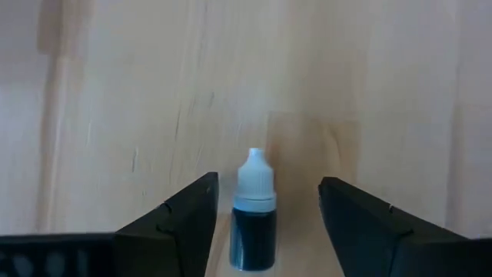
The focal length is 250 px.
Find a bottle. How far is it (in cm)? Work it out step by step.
Position in the image: (254, 221)
Edges: (232, 209), (275, 210)
Size in the image = √((275 - 232)² + (210 - 209)²) = 43 px
Physical size ≈ 1.8 cm
Distance = focal length · physical size / size in the image = 250 · 1.8 / 43 = 10.5 cm
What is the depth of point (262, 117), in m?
0.121
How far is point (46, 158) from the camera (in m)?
0.116
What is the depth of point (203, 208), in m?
0.079
